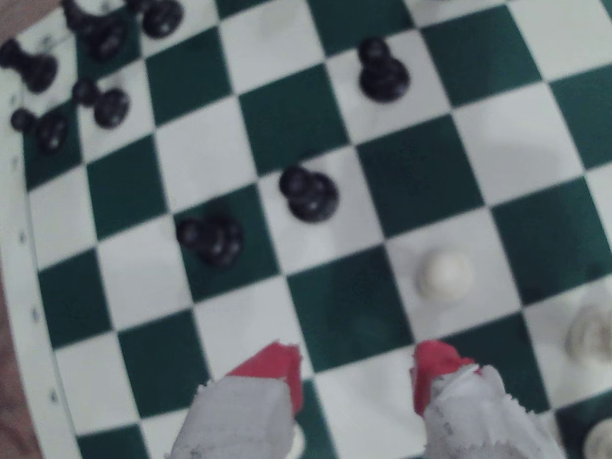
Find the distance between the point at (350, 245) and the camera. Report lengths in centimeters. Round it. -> about 21 cm
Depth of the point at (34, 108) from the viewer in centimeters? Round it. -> about 27 cm
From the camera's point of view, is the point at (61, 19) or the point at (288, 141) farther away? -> the point at (61, 19)
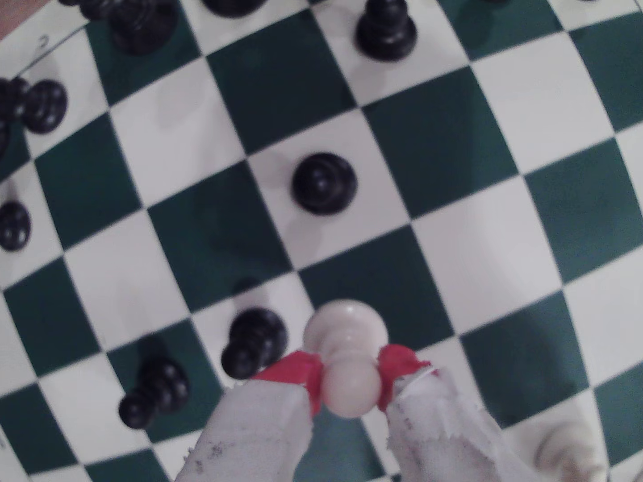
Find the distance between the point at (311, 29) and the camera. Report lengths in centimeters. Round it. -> about 16 cm
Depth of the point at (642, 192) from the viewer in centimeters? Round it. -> about 15 cm
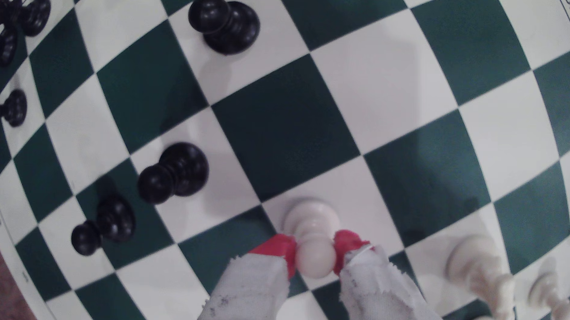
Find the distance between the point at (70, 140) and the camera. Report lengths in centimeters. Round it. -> about 13 cm
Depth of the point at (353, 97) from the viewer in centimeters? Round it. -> about 12 cm
